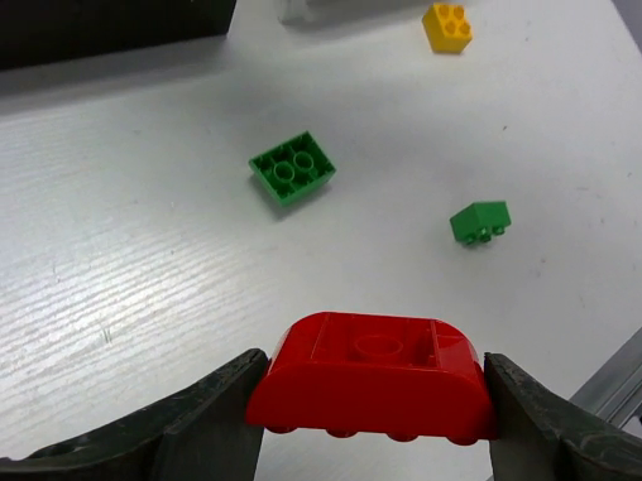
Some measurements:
[request] What depth would a depth sensor at the camera report for the small green brick at pixel <292, 169>?
[reply] about 30.8 cm
[request] What is the true length of the red lego, not its size in pixels?
[reply] about 5.2 cm
[request] Let me know the depth of the red lego.
[reply] about 11.4 cm
